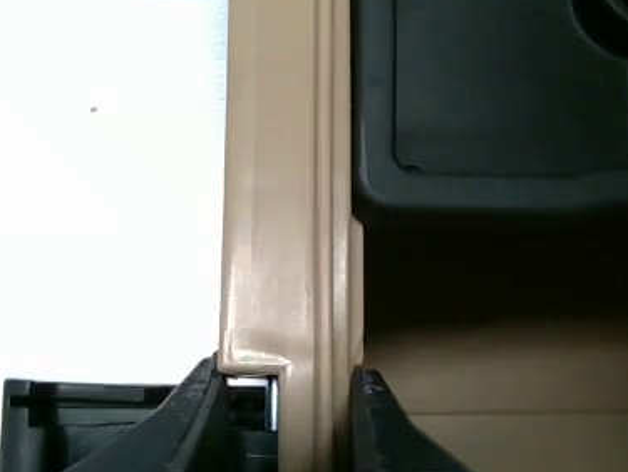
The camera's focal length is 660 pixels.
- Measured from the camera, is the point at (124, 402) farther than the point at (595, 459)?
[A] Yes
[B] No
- [B]
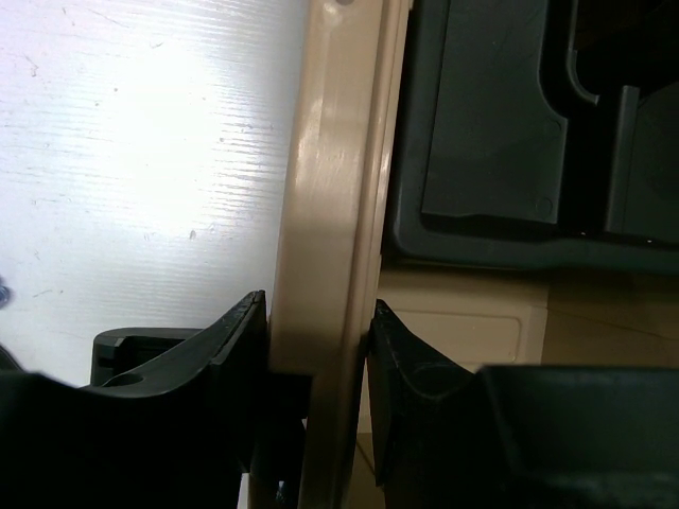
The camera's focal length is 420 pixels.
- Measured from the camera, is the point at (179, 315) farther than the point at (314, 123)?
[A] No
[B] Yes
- [B]
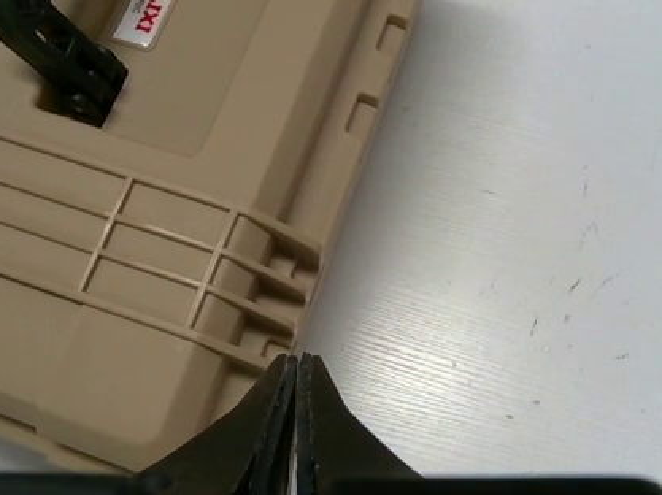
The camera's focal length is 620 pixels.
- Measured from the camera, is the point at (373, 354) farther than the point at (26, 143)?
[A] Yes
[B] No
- [A]
